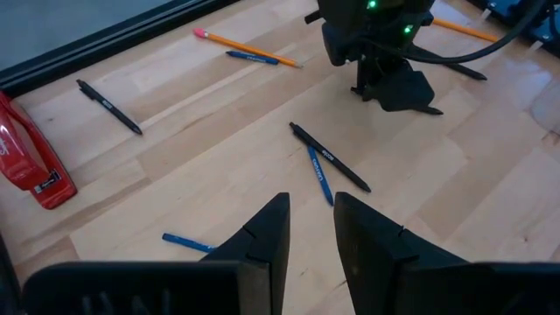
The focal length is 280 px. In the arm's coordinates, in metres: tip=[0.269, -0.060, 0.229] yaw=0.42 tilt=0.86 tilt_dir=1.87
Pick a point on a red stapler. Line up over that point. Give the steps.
Red stapler: at (31, 167)
Spot straight below the gripper: (265, 278)
Error right in the image ≈ -0.263 m
Error up in the image ≈ 0.107 m
Image right, in the arm's axes = (cos(yaw), sin(yaw)) = (cos(0.42), sin(0.42)) = (0.913, 0.408)
Image up, in the arm's axes = (-sin(yaw), cos(yaw)) = (-0.408, 0.913)
Move = error right × image right + error up × image up = -0.263 × (0.913, 0.408) + 0.107 × (-0.408, 0.913) = (-0.284, -0.010) m
Target = tip + move = (0.269, -0.060) + (-0.284, -0.010) = (-0.015, -0.070) m
Length of the move = √((-0.284)² + (-0.010)²) = 0.284 m
Lined up before the move (within 0.02 m)? 0.284 ≥ 0.02, so no
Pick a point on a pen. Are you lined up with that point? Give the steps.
Pen: at (86, 88)
Spot straight below the gripper: (265, 278)
Error right in the image ≈ -0.273 m
Error up in the image ≈ 0.259 m
Image right, in the arm's axes = (cos(yaw), sin(yaw)) = (cos(0.42), sin(0.42)) = (0.913, 0.408)
Image up, in the arm's axes = (-sin(yaw), cos(yaw)) = (-0.408, 0.913)
Move = error right × image right + error up × image up = -0.273 × (0.913, 0.408) + 0.259 × (-0.408, 0.913) = (-0.355, 0.125) m
Target = tip + move = (0.269, -0.060) + (-0.355, 0.125) = (-0.086, 0.065) m
Length of the move = √((-0.355)² + 0.125²) = 0.376 m
Lined up (within 0.02 m)? 0.376 ≥ 0.02, so no
